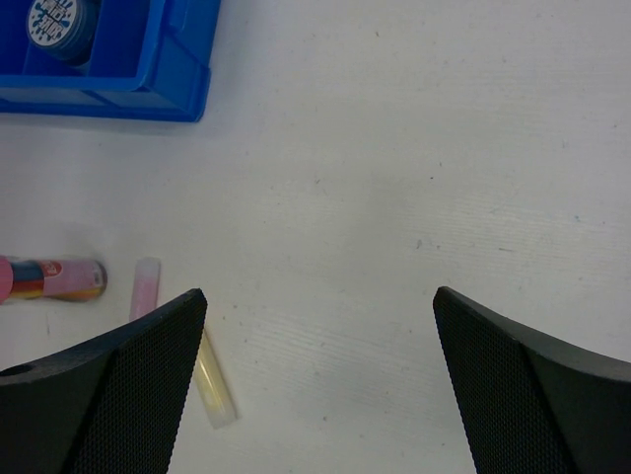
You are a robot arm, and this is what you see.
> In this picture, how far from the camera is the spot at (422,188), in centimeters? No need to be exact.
Roughly 31 centimeters.
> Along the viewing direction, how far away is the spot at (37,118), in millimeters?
Somewhere near 454 millimeters.
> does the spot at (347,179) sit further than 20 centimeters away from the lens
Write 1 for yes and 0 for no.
1
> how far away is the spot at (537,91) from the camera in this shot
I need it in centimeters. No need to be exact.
Around 29 centimeters.
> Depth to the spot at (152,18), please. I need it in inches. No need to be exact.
12 inches or so.
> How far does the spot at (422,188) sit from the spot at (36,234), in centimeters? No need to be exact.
Around 43 centimeters, point to point.
